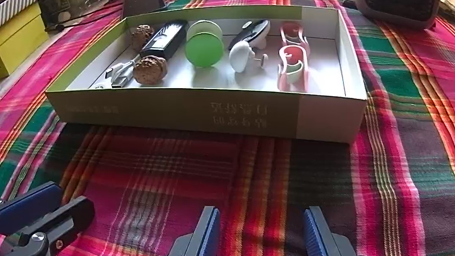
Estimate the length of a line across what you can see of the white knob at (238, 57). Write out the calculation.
True size: about 2.3 cm
Endpoints: (231, 67), (249, 44)
Size in pixels = sqrt((249 - 231)^2 + (67 - 44)^2) = 29 px
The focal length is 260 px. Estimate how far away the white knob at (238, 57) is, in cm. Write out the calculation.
Distance = focal length * true size / size in pixels = 260 * 2.3 / 29 = 20.6 cm
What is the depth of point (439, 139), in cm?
15.8
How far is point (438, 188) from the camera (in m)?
0.13
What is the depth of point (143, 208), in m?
0.14
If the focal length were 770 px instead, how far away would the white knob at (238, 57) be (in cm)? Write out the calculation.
Distance = focal length * true size / size in pixels = 770 * 2.3 / 29 = 61.1 cm
